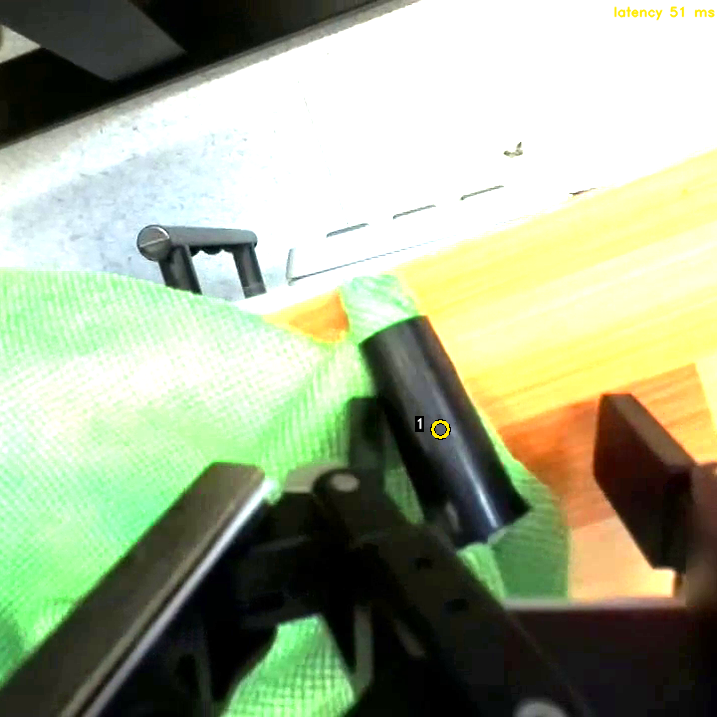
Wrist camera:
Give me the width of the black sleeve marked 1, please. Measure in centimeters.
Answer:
2.1 centimetres
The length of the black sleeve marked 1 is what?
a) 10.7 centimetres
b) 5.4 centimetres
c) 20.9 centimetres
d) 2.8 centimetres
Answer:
b
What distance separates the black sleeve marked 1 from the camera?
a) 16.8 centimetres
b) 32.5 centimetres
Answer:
a
